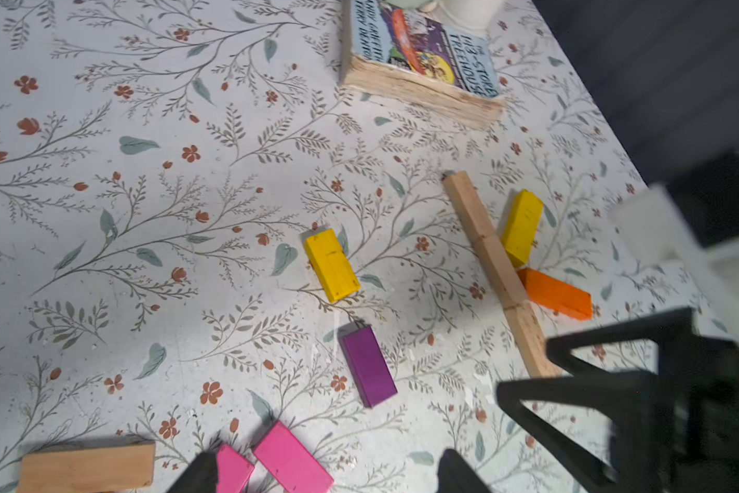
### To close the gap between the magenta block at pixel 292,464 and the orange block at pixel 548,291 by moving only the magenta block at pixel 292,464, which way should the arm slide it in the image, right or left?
right

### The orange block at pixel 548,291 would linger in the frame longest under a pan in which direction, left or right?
right

